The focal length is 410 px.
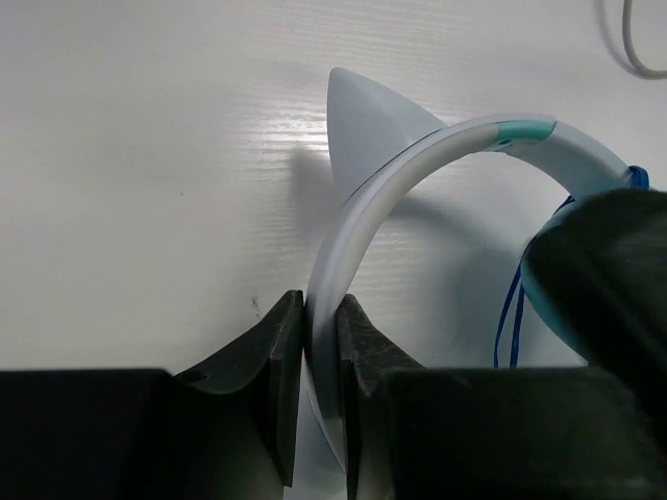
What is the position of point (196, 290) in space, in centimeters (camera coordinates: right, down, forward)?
(-6.6, 1.6, 19.1)

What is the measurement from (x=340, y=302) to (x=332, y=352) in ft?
0.051

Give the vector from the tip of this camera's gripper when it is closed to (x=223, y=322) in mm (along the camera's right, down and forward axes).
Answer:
(-48, 16, 45)

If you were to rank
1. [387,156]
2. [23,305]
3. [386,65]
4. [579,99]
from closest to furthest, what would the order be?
[387,156] < [23,305] < [386,65] < [579,99]

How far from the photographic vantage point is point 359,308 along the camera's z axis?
125mm

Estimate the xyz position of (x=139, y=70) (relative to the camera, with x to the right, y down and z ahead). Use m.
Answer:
(-0.090, -0.085, 0.185)

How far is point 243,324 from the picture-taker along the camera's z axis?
19.7cm

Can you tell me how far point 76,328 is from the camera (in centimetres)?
17.9

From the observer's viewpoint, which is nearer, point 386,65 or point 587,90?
point 386,65

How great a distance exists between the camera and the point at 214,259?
0.634 ft

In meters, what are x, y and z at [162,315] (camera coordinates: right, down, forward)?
(-0.081, 0.027, 0.188)

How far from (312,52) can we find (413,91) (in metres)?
0.057

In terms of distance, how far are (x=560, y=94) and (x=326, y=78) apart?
5.59 inches

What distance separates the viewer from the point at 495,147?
14.8 cm

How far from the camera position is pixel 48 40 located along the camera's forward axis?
0.579 feet

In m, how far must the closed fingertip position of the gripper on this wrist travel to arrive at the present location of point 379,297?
0.070

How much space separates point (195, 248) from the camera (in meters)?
0.191

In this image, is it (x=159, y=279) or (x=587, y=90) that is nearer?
(x=159, y=279)

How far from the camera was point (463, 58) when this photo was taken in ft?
0.737

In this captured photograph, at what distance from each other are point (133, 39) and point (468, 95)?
0.171m

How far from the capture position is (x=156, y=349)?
18.7cm

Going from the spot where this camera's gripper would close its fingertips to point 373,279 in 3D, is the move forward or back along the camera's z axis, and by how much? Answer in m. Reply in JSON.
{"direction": "forward", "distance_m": 0.063}

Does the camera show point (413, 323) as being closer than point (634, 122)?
Yes

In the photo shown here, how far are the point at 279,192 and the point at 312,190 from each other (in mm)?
16

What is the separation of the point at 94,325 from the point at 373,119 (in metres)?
0.150

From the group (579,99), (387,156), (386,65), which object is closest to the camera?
(387,156)

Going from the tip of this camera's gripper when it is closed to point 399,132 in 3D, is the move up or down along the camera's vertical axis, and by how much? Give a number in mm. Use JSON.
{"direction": "up", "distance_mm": 58}
